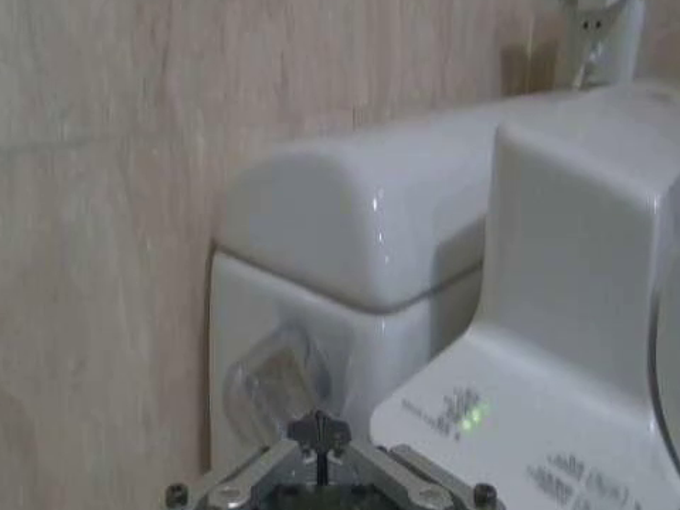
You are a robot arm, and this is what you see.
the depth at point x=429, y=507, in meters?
About 0.118 meters
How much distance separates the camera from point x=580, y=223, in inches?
About 7.6 inches
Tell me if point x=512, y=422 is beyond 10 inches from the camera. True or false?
False
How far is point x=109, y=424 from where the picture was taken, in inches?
About 11.9 inches
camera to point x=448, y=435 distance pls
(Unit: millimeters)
About 174 millimeters
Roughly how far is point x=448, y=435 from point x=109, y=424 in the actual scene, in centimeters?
About 24.1 centimeters
